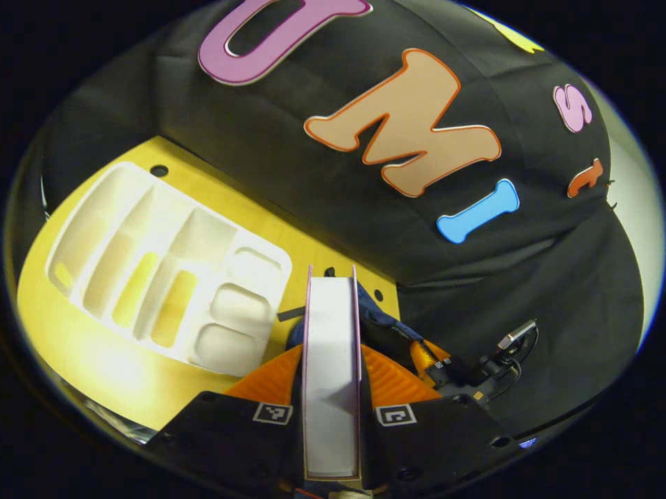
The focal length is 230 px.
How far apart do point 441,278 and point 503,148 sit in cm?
65.8

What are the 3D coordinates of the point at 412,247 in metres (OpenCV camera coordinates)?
(0.262, -0.007, 0.699)

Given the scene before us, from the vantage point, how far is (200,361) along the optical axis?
0.22 metres

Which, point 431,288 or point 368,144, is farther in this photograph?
point 431,288

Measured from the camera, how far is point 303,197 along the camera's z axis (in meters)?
0.56

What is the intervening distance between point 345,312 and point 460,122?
432 mm

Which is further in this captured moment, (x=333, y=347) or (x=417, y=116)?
(x=417, y=116)

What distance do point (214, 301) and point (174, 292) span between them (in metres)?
0.18

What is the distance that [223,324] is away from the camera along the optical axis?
264 millimetres

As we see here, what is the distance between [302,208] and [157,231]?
1.262ft

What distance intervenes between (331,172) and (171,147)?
0.56 metres

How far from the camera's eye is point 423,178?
458mm

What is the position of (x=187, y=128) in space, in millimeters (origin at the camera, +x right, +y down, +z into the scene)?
(-344, -327, 364)

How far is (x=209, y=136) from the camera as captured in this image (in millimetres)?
390

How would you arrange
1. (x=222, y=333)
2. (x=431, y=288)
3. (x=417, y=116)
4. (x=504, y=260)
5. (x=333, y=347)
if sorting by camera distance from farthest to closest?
(x=431, y=288) → (x=504, y=260) → (x=417, y=116) → (x=222, y=333) → (x=333, y=347)

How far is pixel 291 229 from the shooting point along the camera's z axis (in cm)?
69.5

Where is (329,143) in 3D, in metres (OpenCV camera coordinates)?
(-0.007, -0.236, 0.390)

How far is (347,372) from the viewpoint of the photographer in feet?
0.34

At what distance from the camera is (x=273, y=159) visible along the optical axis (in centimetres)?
44.5

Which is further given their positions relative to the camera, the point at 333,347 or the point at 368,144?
the point at 368,144

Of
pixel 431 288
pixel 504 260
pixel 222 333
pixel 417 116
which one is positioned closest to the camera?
pixel 222 333

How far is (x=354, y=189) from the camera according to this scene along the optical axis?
51.1 cm

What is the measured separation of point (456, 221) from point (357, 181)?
33.1 cm
